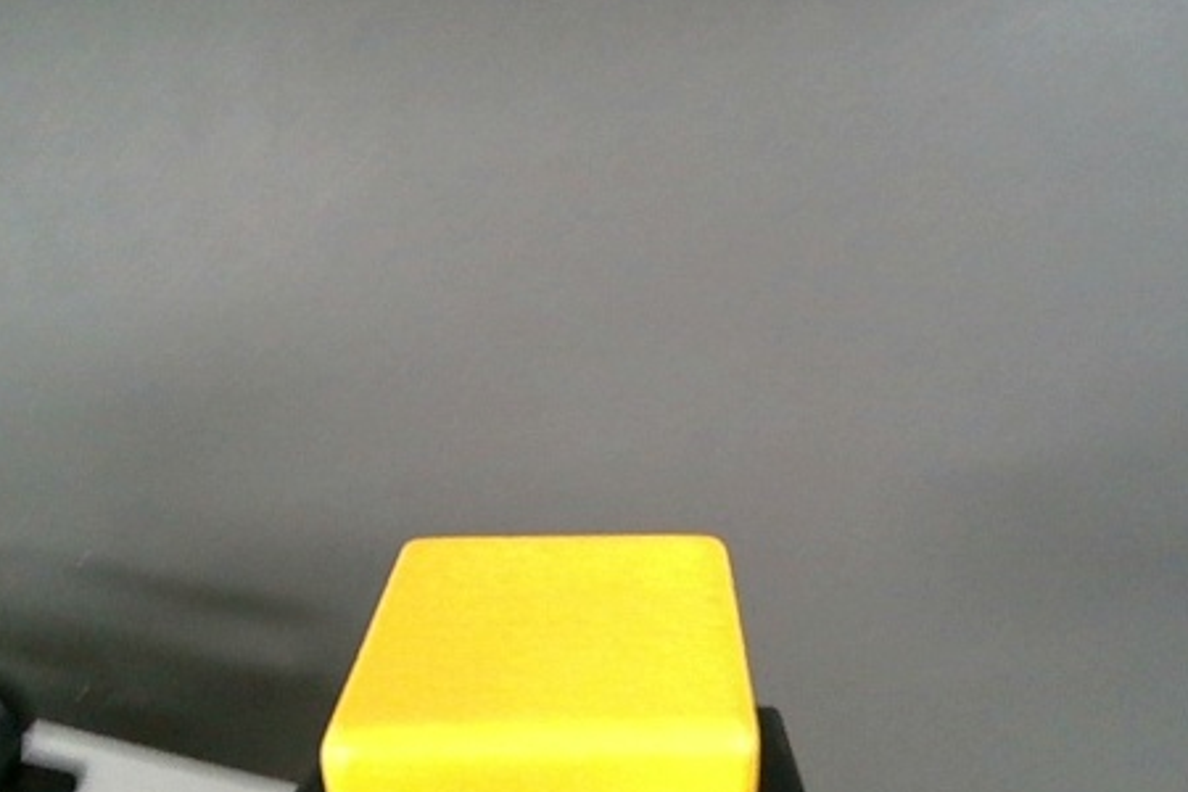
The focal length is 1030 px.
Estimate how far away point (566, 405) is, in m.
0.44
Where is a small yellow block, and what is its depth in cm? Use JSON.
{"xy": [539, 751], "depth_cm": 11.2}
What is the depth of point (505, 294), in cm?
43.4
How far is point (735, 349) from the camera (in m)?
0.43
